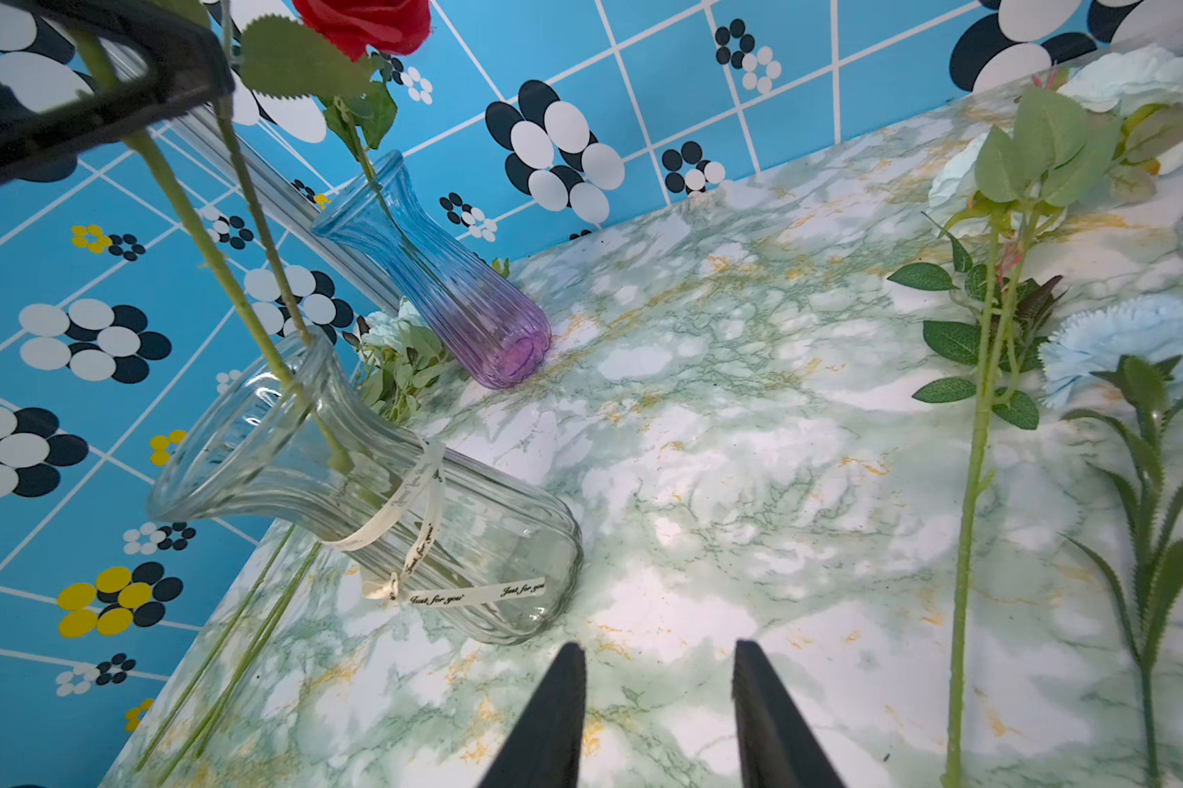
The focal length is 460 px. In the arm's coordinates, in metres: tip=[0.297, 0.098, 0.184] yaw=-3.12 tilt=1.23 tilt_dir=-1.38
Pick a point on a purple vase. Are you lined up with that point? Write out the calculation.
Purple vase: pixel (490, 325)
Going straight down, the gripper lands at: (819, 769)
Offset right in the picture ≈ -0.230 m
Offset up in the picture ≈ 0.341 m
Picture right, in the arm's axes = (cos(yaw), sin(yaw)) = (cos(-3.12), sin(-3.12)) = (-1.000, -0.022)
Picture up, in the arm's axes = (-sin(yaw), cos(yaw)) = (0.022, -1.000)
Move = offset right × picture right + offset up × picture up = -0.230 × (-1.000, -0.022) + 0.341 × (0.022, -1.000) = (0.238, -0.336) m
New position = tip + move = (0.297, 0.098) + (0.238, -0.336) = (0.535, -0.238) m
Distance to move = √(0.238² + (-0.336)²) = 0.412 m
Lined up (within 0.02 m)? 0.412 ≥ 0.02, so no
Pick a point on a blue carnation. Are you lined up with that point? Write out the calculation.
Blue carnation: pixel (1156, 329)
Going straight down, the gripper lands at: (819, 769)
Offset right in the picture ≈ 0.185 m
Offset up in the picture ≈ 0.130 m
Picture right, in the arm's axes = (cos(yaw), sin(yaw)) = (cos(-3.12), sin(-3.12)) = (-1.000, -0.022)
Picture up, in the arm's axes = (-sin(yaw), cos(yaw)) = (0.022, -1.000)
Move = offset right × picture right + offset up × picture up = 0.185 × (-1.000, -0.022) + 0.130 × (0.022, -1.000) = (-0.182, -0.134) m
New position = tip + move = (0.297, 0.098) + (-0.182, -0.134) = (0.115, -0.036) m
Distance to move = √((-0.182)² + (-0.134)²) = 0.226 m
Lined up (within 0.02 m)? 0.226 ≥ 0.02, so no
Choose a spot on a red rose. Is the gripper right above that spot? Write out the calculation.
Red rose: pixel (374, 29)
Going straight down, the gripper lands at: (819, 769)
Offset right in the picture ≈ -0.106 m
Offset up in the picture ≈ 0.266 m
Picture right, in the arm's axes = (cos(yaw), sin(yaw)) = (cos(-3.12), sin(-3.12)) = (-1.000, -0.022)
Picture up, in the arm's axes = (-sin(yaw), cos(yaw)) = (0.022, -1.000)
Move = offset right × picture right + offset up × picture up = -0.106 × (-1.000, -0.022) + 0.266 × (0.022, -1.000) = (0.112, -0.264) m
New position = tip + move = (0.297, 0.098) + (0.112, -0.264) = (0.409, -0.166) m
Distance to move = √(0.112² + (-0.264)²) = 0.287 m
Lined up (within 0.02 m)? 0.287 ≥ 0.02, so no
